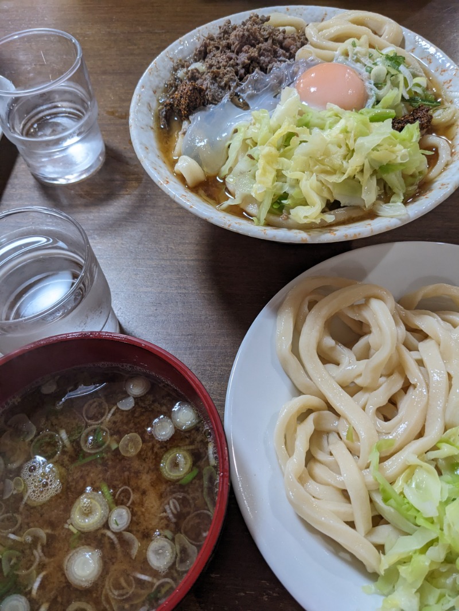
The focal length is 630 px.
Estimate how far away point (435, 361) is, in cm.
30.1
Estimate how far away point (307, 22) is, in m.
0.42
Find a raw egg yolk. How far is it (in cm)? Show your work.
Position in the image: (331, 86)
Edge pixels: (296, 81), (366, 92)
Span in the image = √((366 - 296)² + (92 - 81)²) = 71 px
Real span ≈ 4.2 cm
Distance = focal length · real span / span in the image = 630 · 4.2 / 71 = 37.3 cm
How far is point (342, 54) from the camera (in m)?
0.40
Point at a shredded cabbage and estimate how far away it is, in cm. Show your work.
Position in the image: (322, 160)
Edge pixels: (226, 160), (424, 160)
Span in the image = 424 - 226 = 198 px
Real span ≈ 10.6 cm
Distance = focal length · real span / span in the image = 630 · 10.6 / 198 = 33.7 cm
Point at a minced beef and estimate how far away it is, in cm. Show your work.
Position in the image: (226, 64)
Edge pixels: (159, 105), (303, 32)
Span in the image = √((303 - 159)² + (105 - 32)²) = 161 px
Real span ≈ 10.2 cm
Distance = focal length · real span / span in the image = 630 · 10.2 / 161 = 39.9 cm
